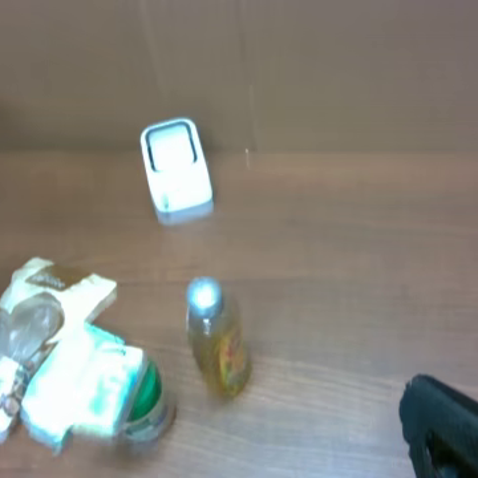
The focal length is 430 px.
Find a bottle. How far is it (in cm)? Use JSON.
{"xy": [214, 324], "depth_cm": 37.6}
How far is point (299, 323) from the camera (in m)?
0.504
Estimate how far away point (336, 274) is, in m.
0.539
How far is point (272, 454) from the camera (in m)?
0.416
